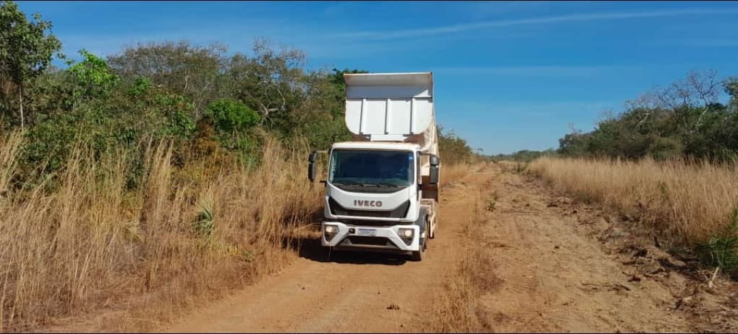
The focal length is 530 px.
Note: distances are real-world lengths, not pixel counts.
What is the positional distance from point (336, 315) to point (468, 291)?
1.84 meters

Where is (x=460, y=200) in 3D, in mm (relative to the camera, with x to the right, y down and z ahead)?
(3705, 1336, 21312)

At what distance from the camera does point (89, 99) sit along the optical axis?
11.2m

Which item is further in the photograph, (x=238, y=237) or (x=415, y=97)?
(x=415, y=97)

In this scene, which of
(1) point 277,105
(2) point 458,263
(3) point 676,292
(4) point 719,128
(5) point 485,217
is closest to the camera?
(3) point 676,292

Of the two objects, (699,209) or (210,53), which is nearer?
(699,209)

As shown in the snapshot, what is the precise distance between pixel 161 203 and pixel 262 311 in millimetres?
3343

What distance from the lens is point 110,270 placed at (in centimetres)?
734

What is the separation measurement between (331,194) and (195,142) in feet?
17.8

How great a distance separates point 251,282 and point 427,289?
2.61 meters

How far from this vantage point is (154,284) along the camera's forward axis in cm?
726

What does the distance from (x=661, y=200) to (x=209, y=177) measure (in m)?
11.3

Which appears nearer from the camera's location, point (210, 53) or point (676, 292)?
point (676, 292)

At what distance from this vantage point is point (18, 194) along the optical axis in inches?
329

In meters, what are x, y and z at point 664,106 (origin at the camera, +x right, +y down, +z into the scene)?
(14.43, -2.95, 25.81)

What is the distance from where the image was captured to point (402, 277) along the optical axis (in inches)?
338

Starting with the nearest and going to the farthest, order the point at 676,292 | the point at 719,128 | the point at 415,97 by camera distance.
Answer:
the point at 676,292
the point at 415,97
the point at 719,128

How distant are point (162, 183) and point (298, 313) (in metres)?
4.18

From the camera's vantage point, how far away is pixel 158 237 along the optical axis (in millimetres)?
8336

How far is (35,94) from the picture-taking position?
10703 millimetres

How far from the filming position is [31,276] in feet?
21.6

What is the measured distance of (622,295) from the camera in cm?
764

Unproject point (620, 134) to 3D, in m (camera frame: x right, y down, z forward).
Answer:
(14.66, -1.89, 30.86)
